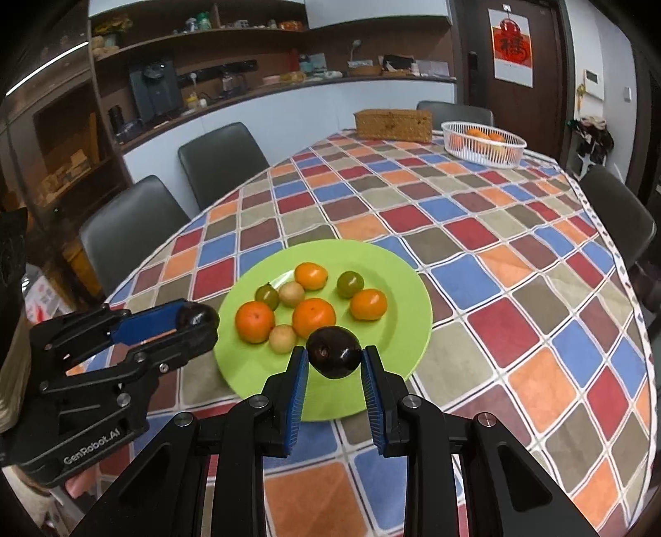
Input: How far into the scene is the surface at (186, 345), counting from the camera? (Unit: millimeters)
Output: 114 millimeters.
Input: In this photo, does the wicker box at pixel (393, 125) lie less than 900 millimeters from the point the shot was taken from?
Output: Yep.
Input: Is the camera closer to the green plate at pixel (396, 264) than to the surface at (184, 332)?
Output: Nope.
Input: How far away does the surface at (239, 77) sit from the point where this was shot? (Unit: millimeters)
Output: 1104 millimeters.
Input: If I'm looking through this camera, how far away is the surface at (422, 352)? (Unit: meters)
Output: 0.19 meters.
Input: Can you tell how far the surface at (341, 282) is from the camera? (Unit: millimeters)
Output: 256 millimeters.
